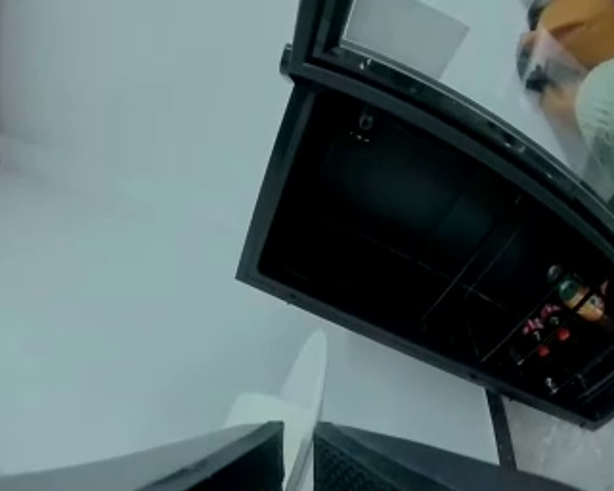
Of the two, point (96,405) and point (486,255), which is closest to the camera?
Point (96,405)
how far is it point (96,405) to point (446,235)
Approximately 36.0 inches
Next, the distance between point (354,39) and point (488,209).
Approximately 20.9 inches
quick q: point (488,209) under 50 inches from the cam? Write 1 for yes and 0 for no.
1
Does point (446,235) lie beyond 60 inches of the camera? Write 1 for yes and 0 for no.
0
